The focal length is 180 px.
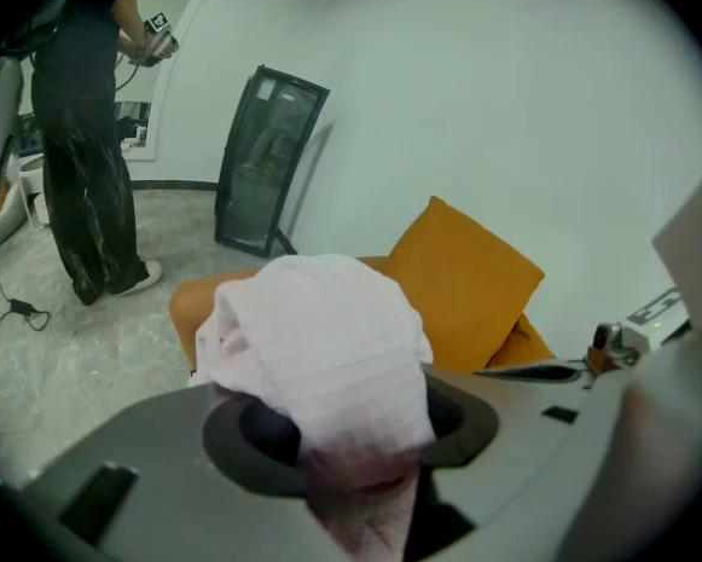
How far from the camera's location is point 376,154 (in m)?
0.683

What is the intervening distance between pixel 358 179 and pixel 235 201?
72.6 centimetres

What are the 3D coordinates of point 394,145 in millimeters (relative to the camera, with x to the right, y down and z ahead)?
(176, -551, 622)

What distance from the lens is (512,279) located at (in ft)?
1.140

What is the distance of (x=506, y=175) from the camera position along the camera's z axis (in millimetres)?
399

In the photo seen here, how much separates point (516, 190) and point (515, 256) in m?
0.224

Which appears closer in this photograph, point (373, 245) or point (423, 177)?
point (423, 177)

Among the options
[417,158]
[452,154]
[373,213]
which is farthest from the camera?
[373,213]

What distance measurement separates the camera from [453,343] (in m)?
0.328

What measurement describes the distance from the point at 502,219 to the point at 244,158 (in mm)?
1185

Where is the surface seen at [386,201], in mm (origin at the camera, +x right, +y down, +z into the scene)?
(143, -327, 697)

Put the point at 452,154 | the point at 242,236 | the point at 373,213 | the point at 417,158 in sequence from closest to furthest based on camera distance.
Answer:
the point at 452,154 < the point at 417,158 < the point at 373,213 < the point at 242,236

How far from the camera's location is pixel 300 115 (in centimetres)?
69.2

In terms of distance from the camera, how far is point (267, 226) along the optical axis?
1.041m

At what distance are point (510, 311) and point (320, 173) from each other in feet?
3.440

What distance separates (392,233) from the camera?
701 mm

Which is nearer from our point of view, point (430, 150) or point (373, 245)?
point (430, 150)

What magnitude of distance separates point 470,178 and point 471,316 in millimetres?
450

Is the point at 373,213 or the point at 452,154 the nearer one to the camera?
the point at 452,154

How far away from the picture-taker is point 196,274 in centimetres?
81.8

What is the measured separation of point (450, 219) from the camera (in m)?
0.421

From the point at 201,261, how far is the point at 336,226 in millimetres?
814

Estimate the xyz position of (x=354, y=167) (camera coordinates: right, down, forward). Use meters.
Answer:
(0.015, -0.538, 0.772)
